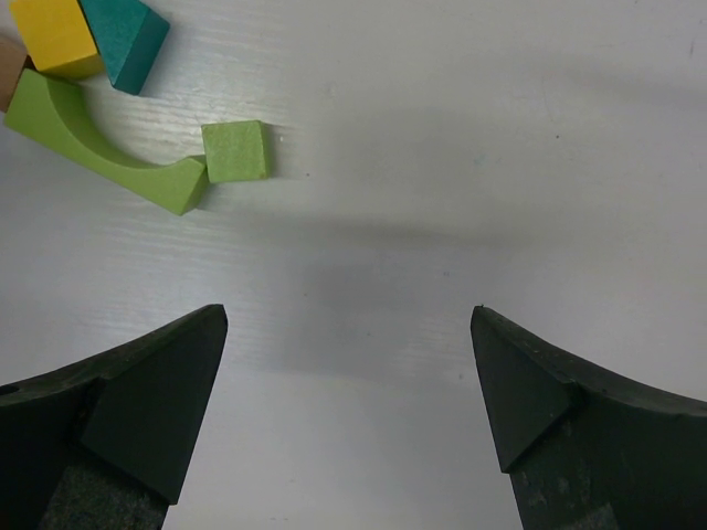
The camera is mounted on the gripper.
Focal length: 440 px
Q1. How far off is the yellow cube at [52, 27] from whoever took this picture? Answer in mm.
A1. 162 mm

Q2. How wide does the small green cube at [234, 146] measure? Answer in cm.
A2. 2.5 cm

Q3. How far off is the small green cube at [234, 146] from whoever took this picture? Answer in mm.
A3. 179 mm

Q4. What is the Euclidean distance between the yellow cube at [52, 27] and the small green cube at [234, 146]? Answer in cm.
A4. 7.8 cm

